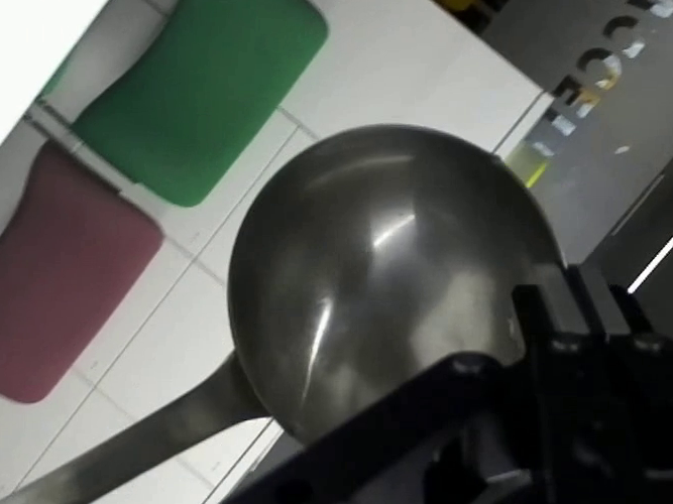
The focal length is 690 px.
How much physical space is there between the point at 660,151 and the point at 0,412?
1.86m

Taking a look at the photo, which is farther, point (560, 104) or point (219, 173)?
point (560, 104)

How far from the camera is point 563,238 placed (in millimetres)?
1981

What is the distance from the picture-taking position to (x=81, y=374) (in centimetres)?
173.8

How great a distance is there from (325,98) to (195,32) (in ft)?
1.09

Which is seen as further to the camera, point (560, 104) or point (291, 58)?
point (560, 104)

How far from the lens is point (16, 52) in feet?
2.41

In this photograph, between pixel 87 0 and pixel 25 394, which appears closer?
pixel 87 0

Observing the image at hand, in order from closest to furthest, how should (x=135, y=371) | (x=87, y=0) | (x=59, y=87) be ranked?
(x=87, y=0), (x=59, y=87), (x=135, y=371)

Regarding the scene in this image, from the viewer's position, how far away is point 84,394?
1.74 meters

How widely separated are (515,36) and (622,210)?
605 mm

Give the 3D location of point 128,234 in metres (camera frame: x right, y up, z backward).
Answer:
(-0.373, 0.034, -1.336)

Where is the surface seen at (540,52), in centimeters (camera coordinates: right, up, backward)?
(60.1, 58.9, -195.2)

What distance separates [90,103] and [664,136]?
59.19 inches

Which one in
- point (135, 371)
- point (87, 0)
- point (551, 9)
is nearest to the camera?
point (87, 0)

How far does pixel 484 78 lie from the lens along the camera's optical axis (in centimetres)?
144.6

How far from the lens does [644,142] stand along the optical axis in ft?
6.25

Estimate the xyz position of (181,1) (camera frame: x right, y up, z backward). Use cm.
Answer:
(-28.0, 46.4, -131.2)

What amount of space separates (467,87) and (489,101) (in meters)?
0.06

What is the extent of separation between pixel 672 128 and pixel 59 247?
5.271 feet

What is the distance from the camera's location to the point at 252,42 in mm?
1269

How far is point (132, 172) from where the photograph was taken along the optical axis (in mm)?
1337

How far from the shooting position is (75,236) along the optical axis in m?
1.36
